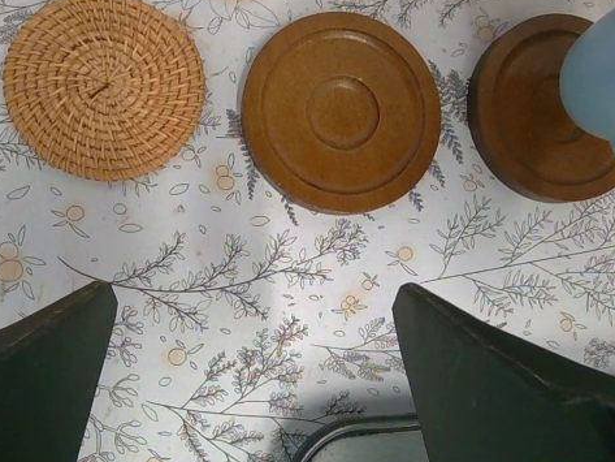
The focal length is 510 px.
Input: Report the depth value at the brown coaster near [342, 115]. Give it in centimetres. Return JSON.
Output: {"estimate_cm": 27.3}
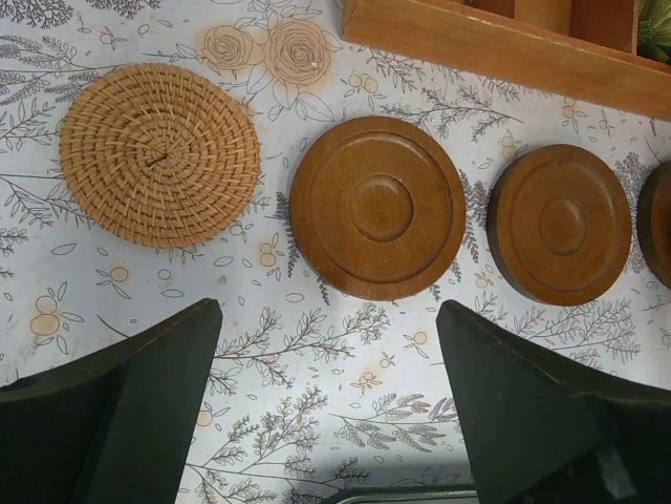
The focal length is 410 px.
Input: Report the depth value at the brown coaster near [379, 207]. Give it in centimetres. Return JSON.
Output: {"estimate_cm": 24.4}
